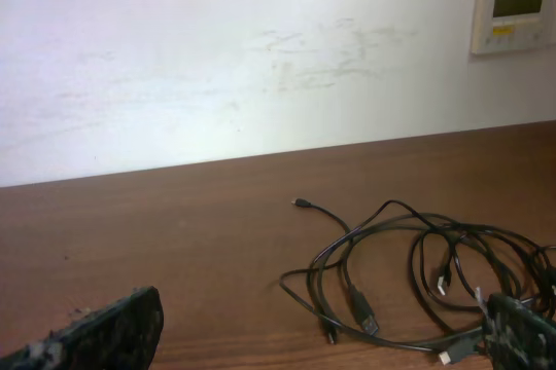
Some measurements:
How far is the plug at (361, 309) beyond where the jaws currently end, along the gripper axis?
5.7 inches.
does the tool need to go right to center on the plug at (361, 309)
Yep.
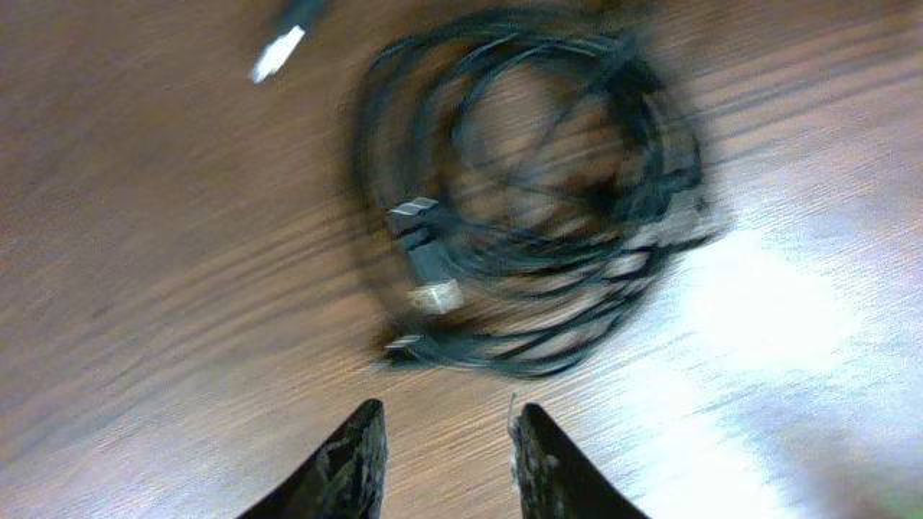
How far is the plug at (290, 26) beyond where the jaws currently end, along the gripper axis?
4.0 inches.
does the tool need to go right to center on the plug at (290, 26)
Nope.
